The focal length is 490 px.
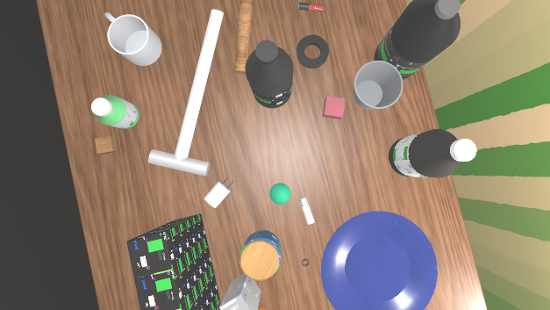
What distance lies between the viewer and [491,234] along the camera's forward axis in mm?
1388

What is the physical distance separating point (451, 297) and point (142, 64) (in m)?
0.738

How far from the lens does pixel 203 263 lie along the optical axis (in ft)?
2.823

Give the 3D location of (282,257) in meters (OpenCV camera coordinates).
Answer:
(0.014, 0.194, 0.932)

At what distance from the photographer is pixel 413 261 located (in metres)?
0.920

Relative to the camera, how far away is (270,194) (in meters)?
0.908

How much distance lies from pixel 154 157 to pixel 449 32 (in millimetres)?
560

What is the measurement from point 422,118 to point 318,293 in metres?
0.390

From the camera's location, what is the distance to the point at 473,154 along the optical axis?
2.076 ft

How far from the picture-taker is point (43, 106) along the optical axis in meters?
1.085

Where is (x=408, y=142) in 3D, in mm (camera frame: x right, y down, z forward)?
(223, -21, 804)

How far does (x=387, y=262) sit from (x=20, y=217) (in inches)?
26.65

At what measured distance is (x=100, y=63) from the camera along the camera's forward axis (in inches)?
37.47

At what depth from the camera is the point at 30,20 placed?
1.113 metres

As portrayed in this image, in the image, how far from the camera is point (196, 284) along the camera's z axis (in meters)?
0.773

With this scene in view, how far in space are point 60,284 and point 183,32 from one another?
1.806ft

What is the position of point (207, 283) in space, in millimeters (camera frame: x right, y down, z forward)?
(-115, 219, 852)

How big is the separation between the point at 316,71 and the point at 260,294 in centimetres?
43.3
